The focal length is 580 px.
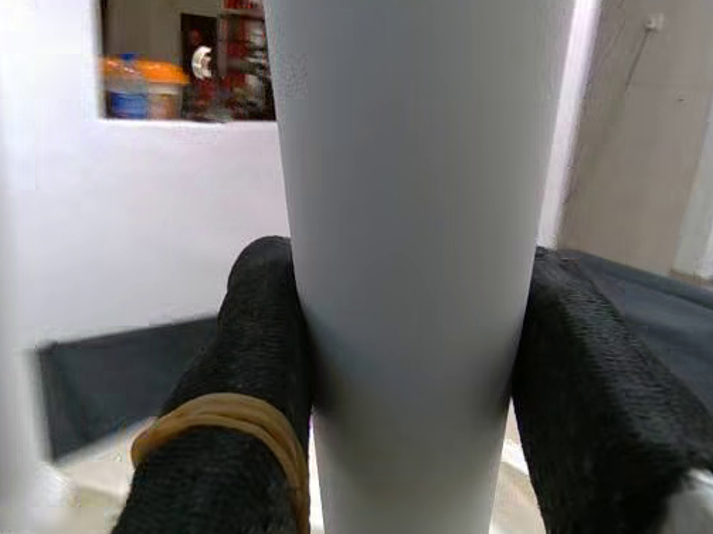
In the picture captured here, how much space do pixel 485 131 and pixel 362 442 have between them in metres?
0.05

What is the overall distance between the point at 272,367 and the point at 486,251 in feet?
0.09

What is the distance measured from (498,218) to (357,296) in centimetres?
1.9

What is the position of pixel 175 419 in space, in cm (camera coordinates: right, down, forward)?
(-1.9, 1.6, 6.0)

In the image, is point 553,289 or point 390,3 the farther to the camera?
point 553,289

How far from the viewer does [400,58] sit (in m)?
0.06

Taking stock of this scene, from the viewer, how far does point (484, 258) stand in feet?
0.22

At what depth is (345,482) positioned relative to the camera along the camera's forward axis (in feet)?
0.29

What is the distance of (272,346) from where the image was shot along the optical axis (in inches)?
2.75

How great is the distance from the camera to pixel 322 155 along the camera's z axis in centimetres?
6.3

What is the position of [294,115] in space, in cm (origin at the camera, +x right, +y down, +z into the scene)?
(-0.7, -1.7, 6.5)

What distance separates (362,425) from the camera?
3.13 inches

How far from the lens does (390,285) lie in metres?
0.07

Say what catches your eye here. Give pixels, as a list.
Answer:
- yellow rubber band [220, 422]

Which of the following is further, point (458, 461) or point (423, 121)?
point (458, 461)

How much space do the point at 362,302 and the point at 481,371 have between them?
0.02 m

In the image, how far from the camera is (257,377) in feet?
0.21

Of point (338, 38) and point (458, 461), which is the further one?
point (458, 461)
